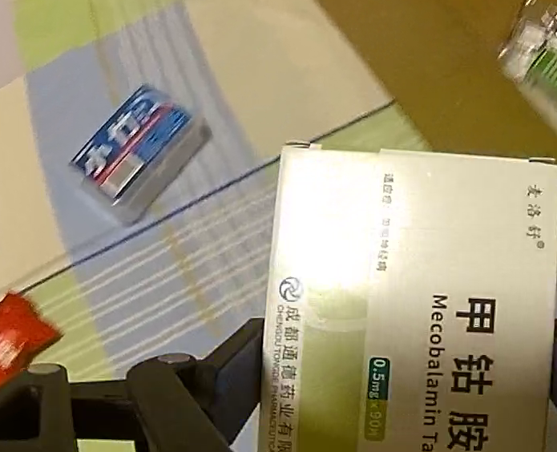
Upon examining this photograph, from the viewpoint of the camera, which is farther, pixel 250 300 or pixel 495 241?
pixel 250 300

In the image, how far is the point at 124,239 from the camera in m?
0.38

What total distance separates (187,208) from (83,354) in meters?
0.12

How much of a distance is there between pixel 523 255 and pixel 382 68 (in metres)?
0.29

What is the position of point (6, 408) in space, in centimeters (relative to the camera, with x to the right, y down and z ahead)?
(-4.5, 2.9, 8.7)

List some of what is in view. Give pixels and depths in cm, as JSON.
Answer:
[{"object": "red candy wrapper", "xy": [7, 341], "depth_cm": 34.2}, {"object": "blue tissue pack", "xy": [139, 153], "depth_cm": 37.1}]

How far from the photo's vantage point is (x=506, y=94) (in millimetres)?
265

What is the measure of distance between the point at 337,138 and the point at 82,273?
0.630ft

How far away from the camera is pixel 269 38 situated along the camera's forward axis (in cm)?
44.0

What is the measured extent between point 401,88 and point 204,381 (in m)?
0.31

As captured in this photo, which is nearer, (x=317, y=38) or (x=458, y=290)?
(x=458, y=290)

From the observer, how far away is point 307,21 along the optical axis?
17.50 inches

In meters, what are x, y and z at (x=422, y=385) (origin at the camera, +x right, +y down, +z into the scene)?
(0.032, 0.037, 0.134)

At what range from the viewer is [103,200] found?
0.37 metres

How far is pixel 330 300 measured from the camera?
14.0 centimetres

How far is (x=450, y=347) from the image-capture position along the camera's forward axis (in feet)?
0.44

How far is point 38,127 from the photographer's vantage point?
1.386ft

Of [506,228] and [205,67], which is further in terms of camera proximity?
[205,67]
